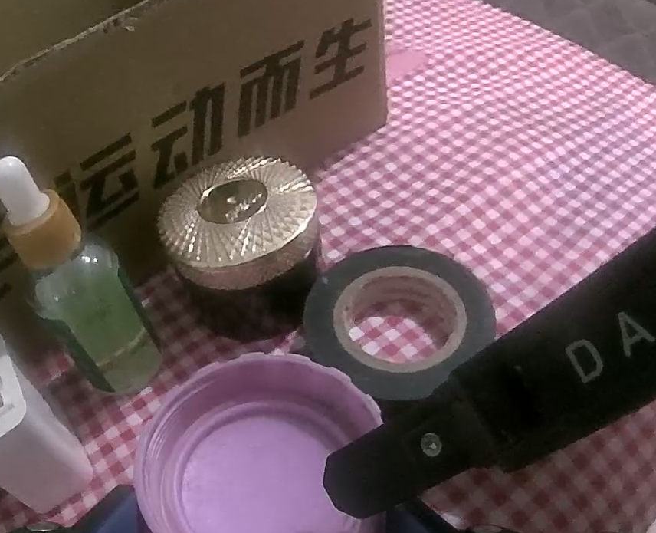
Input: Of the surface at (372, 124) and the surface at (303, 227), which has the smaller depth?
Output: The surface at (303, 227).
Input: Out of the surface at (323, 381) and the surface at (370, 83), which is closer in?
Output: The surface at (323, 381).
Input: Quick one: depth of the surface at (150, 371)? (in centimeters)
Output: 20.3 centimeters.
Input: How far is the surface at (428, 284) from where the picture was taken? (in centimeters)
Output: 20.8 centimeters.
Input: From where this photo was taken, how far away is the surface at (91, 224)? (in centimeters)
Output: 20.3 centimeters.
Input: how far is it the surface at (91, 224) to the surface at (150, 371)
(in centimeters)
Output: 6.0 centimeters.
Input: Roughly how far is the surface at (428, 284) from the surface at (372, 124) in the actual scene? (in centimeters)
Output: 11.4 centimeters.
